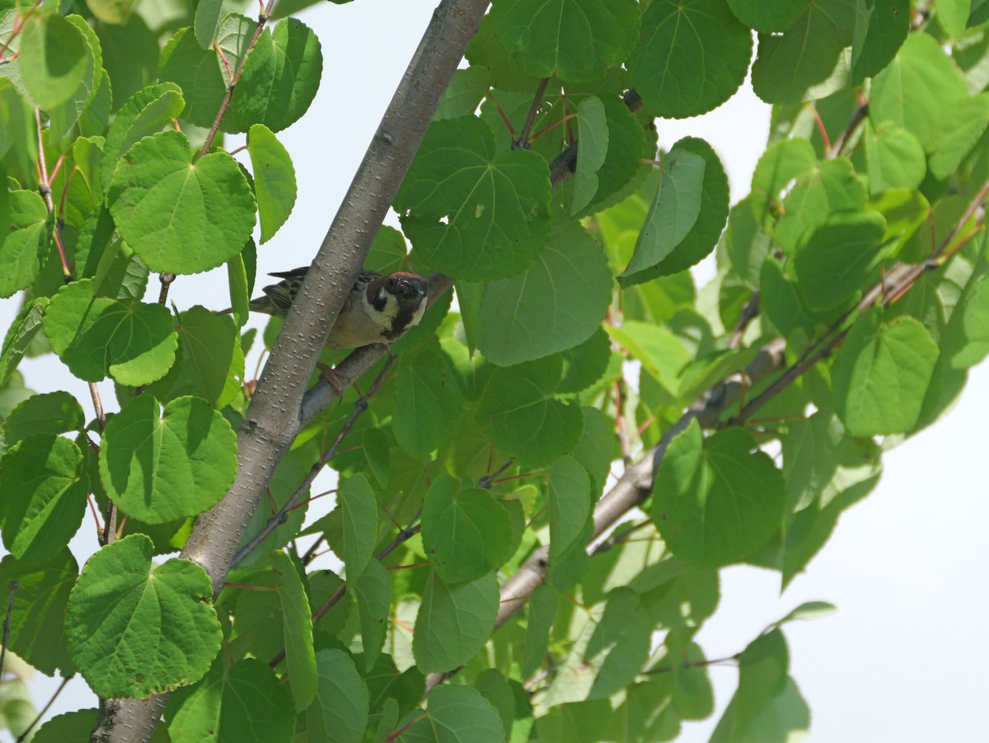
**Could you estimate how far the bird is from the camera?**
101.1 cm

**Estimate how far from the lens the thick branch at (634, 484) is.**
107.3 cm

**how about the thin twig at (316, 467), is it farther than 50 cm from the camera**
Yes

**What depth would a depth sensor at the camera report for the spot at (184, 605)?**
78.7 cm

